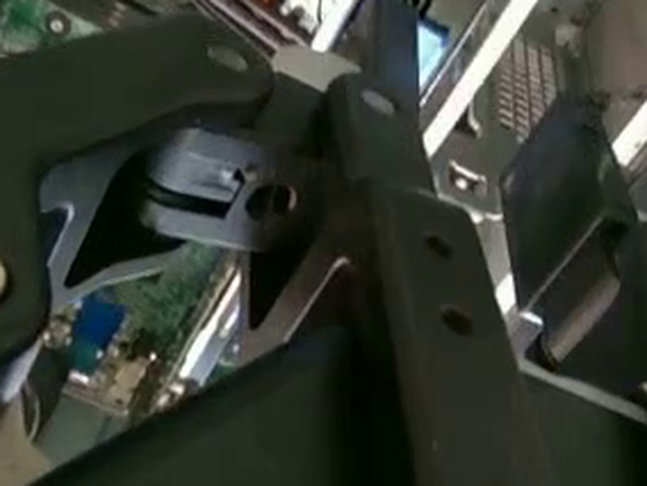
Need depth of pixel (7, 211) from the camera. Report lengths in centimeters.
7.7 centimeters, roughly.
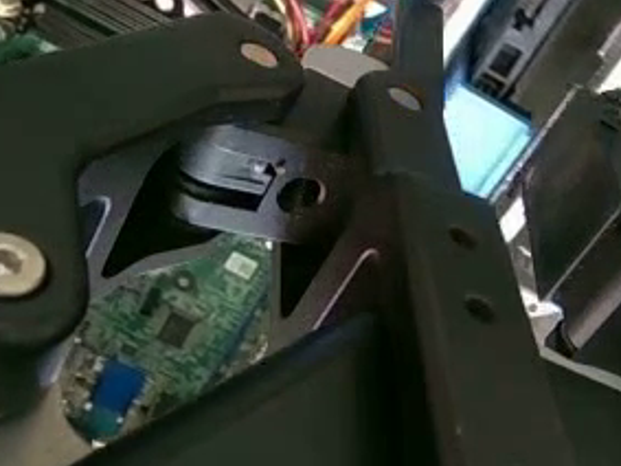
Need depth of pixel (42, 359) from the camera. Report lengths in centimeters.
7.1 centimeters, roughly.
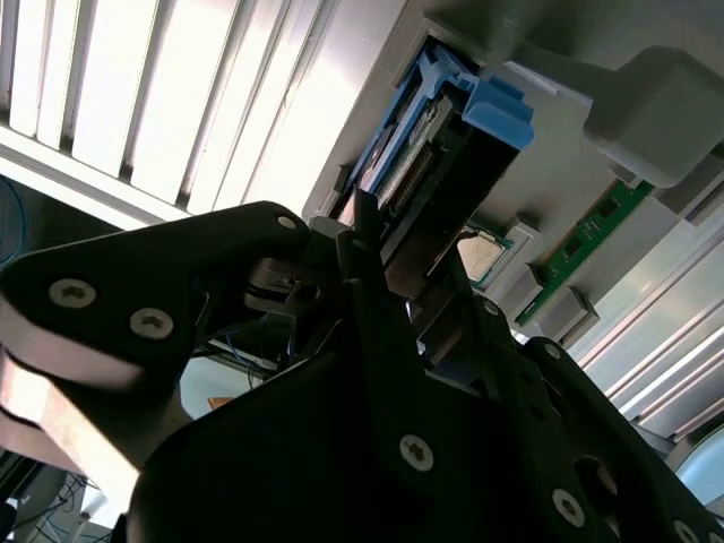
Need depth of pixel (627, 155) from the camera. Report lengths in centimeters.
12.2 centimeters, roughly.
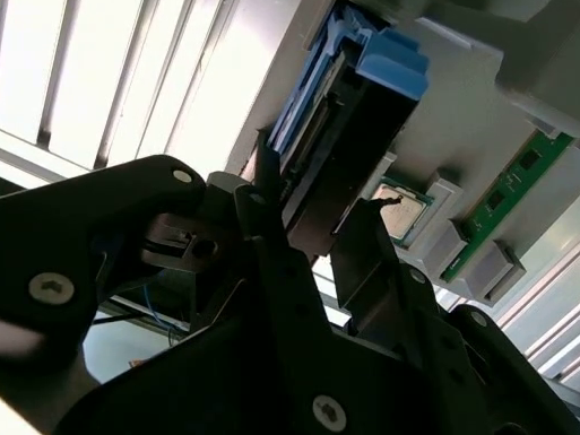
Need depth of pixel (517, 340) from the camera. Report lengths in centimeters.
35.2 centimeters, roughly.
